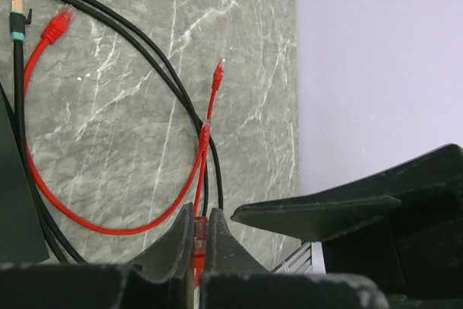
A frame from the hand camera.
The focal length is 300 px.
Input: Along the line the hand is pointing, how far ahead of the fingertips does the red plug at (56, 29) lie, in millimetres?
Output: 188 millimetres ahead.
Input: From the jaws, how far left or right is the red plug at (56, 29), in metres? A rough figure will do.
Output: For the red plug at (56, 29): 0.14 metres left.
